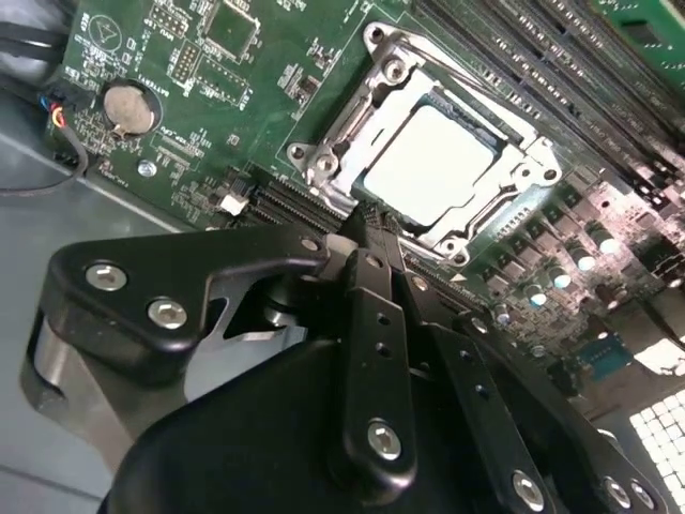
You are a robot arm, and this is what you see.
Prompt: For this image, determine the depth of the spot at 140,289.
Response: approximately 72 mm

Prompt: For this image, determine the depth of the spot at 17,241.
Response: approximately 152 mm

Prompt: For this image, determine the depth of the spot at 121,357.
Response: approximately 67 mm

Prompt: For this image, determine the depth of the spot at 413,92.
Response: approximately 159 mm

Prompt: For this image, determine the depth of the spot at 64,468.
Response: approximately 115 mm

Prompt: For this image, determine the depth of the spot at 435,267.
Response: approximately 214 mm

